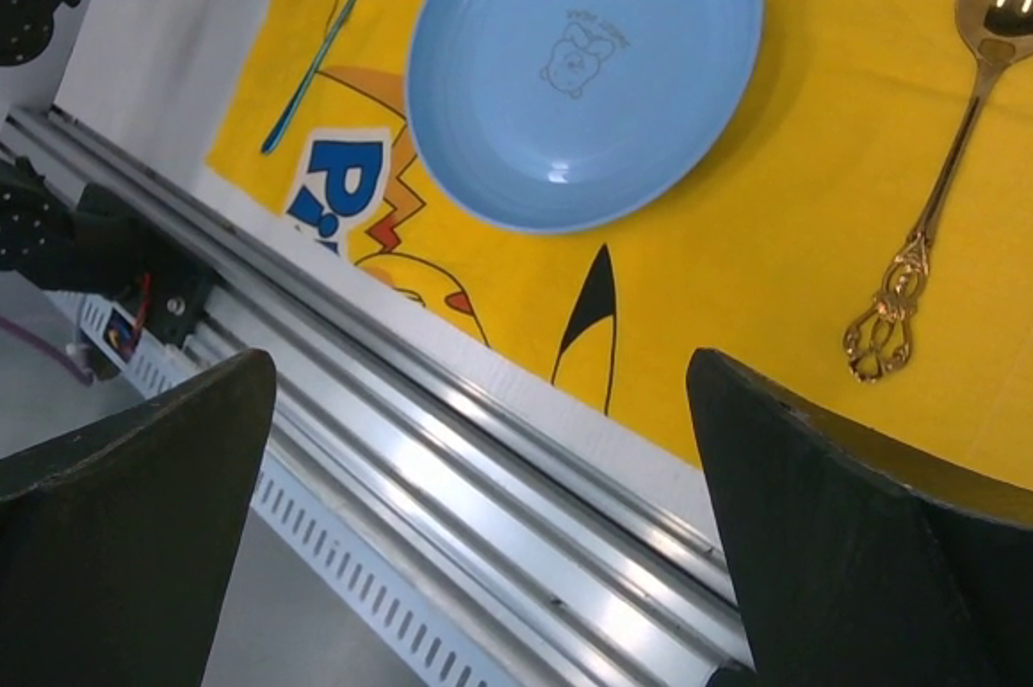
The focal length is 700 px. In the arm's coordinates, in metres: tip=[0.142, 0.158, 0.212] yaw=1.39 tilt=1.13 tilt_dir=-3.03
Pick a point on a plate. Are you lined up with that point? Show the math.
Plate: pixel (590, 29)
Where the gripper would land if lowered vertically: (712, 378)
Gap right in the picture ≈ -0.052 m
Gap up in the picture ≈ 0.185 m
Picture right, in the arm's axes = (cos(yaw), sin(yaw)) = (cos(1.39), sin(1.39)) = (0.180, 0.984)
Picture up, in the arm's axes = (-sin(yaw), cos(yaw)) = (-0.984, 0.180)
Move = gap right × picture right + gap up × picture up = -0.052 × (0.180, 0.984) + 0.185 × (-0.984, 0.180) = (-0.191, -0.018) m
Goal = tip + move = (0.142, 0.158) + (-0.191, -0.018) = (-0.049, 0.140) m
Length of the move = √((-0.191)² + (-0.018)²) = 0.192 m
Lined up (within 0.02 m)? 0.192 ≥ 0.02, so no
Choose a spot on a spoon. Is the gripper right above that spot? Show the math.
Spoon: pixel (1008, 9)
Where the gripper would land if lowered vertically: (712, 378)
Gap right in the picture ≈ 0.125 m
Gap up in the picture ≈ 0.138 m
Picture right, in the arm's axes = (cos(yaw), sin(yaw)) = (cos(1.39), sin(1.39)) = (0.180, 0.984)
Picture up, in the arm's axes = (-sin(yaw), cos(yaw)) = (-0.984, 0.180)
Move = gap right × picture right + gap up × picture up = 0.125 × (0.180, 0.984) + 0.138 × (-0.984, 0.180) = (-0.113, 0.148) m
Goal = tip + move = (0.142, 0.158) + (-0.113, 0.148) = (0.029, 0.306) m
Length of the move = √((-0.113)² + 0.148²) = 0.186 m
Lined up (within 0.02 m)? 0.186 ≥ 0.02, so no
